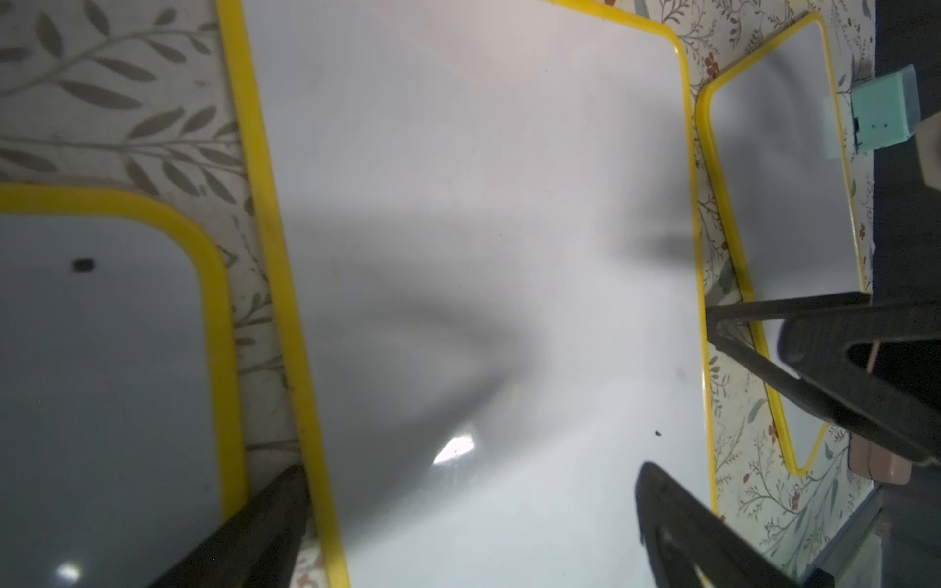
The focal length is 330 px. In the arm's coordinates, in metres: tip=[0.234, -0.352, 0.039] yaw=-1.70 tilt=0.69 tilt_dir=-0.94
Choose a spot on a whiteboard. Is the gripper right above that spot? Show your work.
Whiteboard: pixel (484, 255)
Spot straight below the gripper: (434, 445)
Error right in the picture ~ 0.020 m
Error up in the picture ~ 0.064 m
Picture right, in the arm's axes = (cos(yaw), sin(yaw)) = (cos(-1.70), sin(-1.70)) = (-0.129, -0.992)
Picture up, in the arm's axes = (-sin(yaw), cos(yaw)) = (0.992, -0.129)
Move = error right * picture right + error up * picture up = 0.020 * (-0.129, -0.992) + 0.064 * (0.992, -0.129) = (0.061, -0.028) m
Goal = tip + move = (0.234, -0.352) + (0.061, -0.028) = (0.295, -0.380) m
Distance to move = sqrt(0.061**2 + (-0.028)**2) = 0.067 m
Lined up (within 0.02 m)? 0.067 >= 0.02, so no
